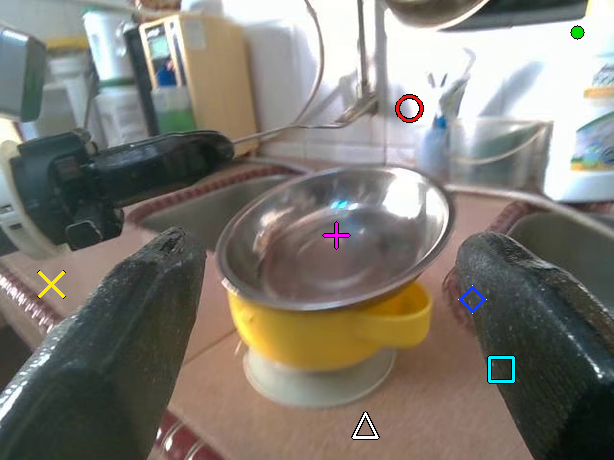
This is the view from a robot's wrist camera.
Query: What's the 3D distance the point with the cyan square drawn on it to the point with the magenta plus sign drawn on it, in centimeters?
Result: 19.4 cm.
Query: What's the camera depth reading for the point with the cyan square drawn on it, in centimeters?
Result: 7.8 cm.
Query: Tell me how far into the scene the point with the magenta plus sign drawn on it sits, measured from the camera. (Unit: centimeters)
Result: 27.0 cm.
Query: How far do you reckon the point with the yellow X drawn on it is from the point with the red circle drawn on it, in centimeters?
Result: 56.4 cm.
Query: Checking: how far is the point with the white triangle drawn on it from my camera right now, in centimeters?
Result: 20.2 cm.
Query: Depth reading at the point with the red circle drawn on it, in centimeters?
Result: 65.1 cm.
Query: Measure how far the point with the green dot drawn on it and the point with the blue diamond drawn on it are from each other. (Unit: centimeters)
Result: 47.6 cm.
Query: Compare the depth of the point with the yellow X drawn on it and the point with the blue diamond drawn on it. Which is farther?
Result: The point with the yellow X drawn on it.
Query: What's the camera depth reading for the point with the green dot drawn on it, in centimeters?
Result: 42.2 cm.
